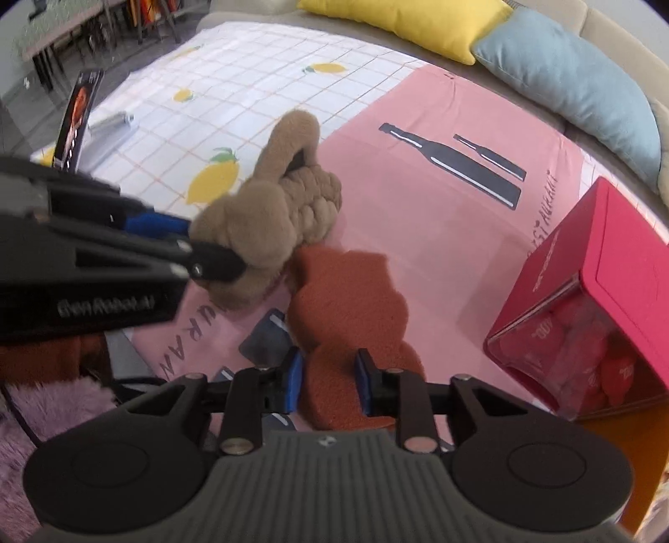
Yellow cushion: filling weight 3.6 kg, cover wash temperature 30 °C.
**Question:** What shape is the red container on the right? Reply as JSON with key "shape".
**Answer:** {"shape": "box"}

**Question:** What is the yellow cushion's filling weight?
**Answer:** 3.6 kg

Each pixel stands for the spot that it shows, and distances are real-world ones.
**Question:** Determine the distance from point (419, 235) to point (197, 328).
**Answer:** 20 cm

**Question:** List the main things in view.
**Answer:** Plush toys, red box, cushions, sofa, phone, patterned tablecloth, robot grippers

**Question:** Estimate depth: the spot near (111, 125).
**Answer:** 31 cm

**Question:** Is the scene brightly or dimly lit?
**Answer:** Brightly lit

